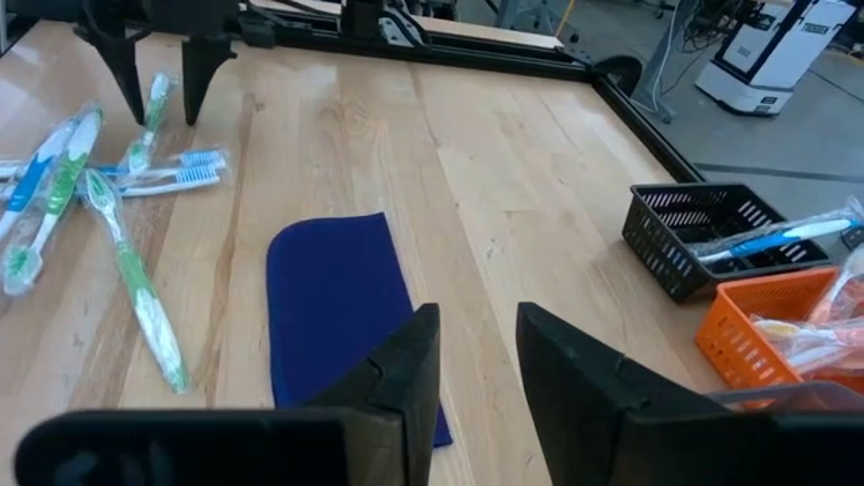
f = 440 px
**What's the lateral misalignment of the green-and-white toothbrush seen at 103,200 relative to the jaws?**
left by 249 mm

**What about the orange bin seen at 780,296, within 200 mm of the jaw tips?**
nope

**How far to go forward till I'm level with the green-and-white toothbrush seen at 103,200?**
208 mm

